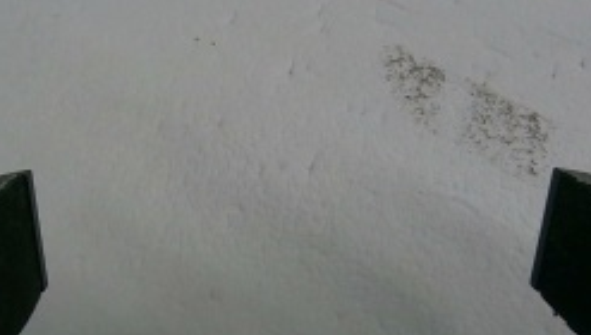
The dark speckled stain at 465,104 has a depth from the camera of 16 cm.
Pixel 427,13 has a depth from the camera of 18 cm.
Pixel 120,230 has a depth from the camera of 13 cm.
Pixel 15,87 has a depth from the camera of 15 cm.
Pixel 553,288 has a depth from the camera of 9 cm.
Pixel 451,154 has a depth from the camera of 15 cm.
